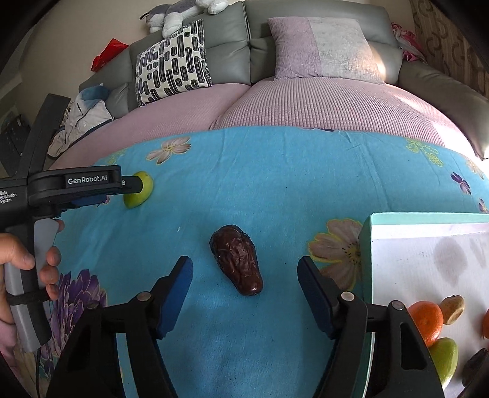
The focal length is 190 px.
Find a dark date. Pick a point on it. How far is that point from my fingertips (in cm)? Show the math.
Where the fingertips would meet: at (245, 262), depth ≈ 12.9 cm
Dark date: at (237, 263), depth ≈ 12.5 cm
Forward = object depth − fingertip depth = 12.5 − 12.9 = -0.4 cm
Right of the fingertips ≈ -0.5 cm
Down from the fingertips ≈ -0.1 cm
Distance = √(forward² + right² + down²) = √((-0.4)² + (-0.5)² + (-0.1)²) = 0.6 cm
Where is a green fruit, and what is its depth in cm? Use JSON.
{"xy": [146, 191], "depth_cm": 22.0}
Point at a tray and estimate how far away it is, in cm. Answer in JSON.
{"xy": [397, 219], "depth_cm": 10.6}
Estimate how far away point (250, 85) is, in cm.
73.7
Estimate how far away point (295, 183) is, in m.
0.190
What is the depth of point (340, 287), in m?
0.115
